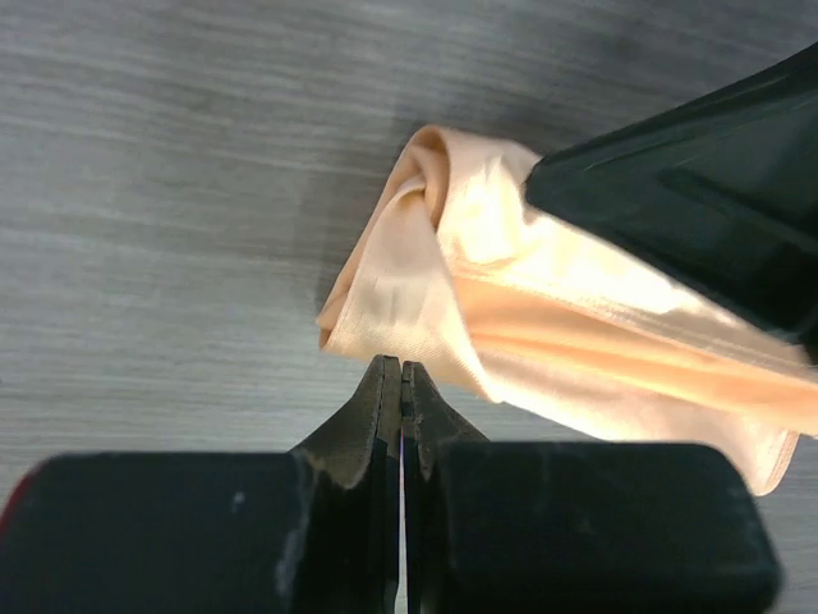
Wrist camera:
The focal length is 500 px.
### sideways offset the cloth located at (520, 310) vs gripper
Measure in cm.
4.4 cm right

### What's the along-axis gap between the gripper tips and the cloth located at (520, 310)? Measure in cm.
3.6 cm

